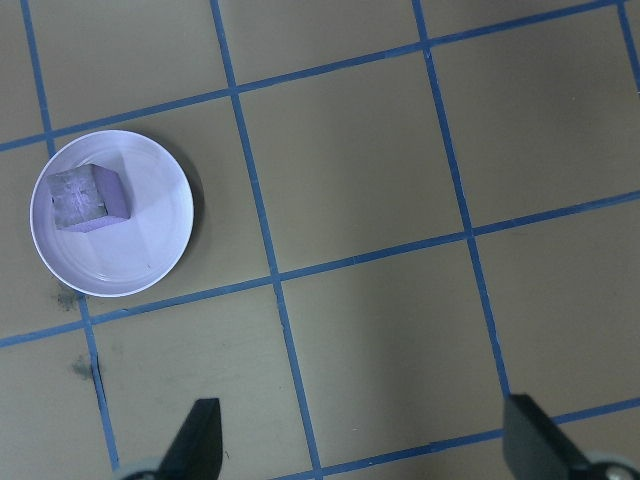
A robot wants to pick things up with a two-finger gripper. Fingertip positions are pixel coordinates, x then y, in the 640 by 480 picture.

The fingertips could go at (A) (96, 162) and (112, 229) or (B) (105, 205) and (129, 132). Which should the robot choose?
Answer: A

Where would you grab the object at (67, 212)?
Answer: [[82, 237], [108, 165]]

